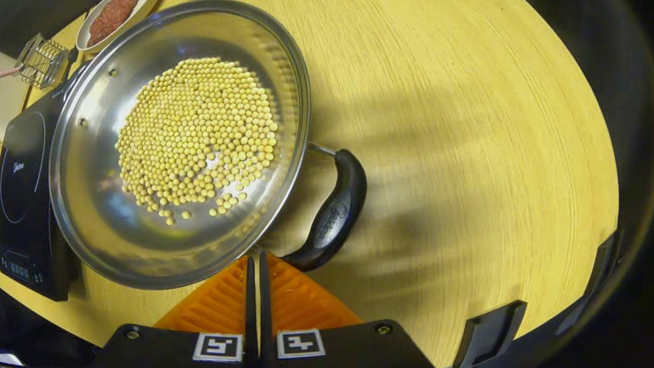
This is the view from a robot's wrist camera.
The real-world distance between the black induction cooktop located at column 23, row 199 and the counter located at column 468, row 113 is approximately 53.8 centimetres.
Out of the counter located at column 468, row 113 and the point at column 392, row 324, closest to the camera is the point at column 392, row 324.
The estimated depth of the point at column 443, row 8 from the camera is 24.4 centimetres.
